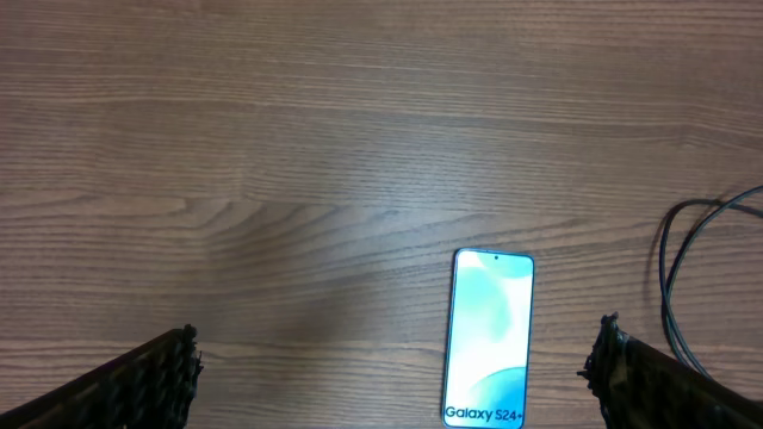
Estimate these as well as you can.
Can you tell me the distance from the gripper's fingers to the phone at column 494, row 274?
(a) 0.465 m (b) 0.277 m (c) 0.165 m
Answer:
(b)
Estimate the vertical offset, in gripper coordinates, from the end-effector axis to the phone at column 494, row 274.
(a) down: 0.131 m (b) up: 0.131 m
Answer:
(a)
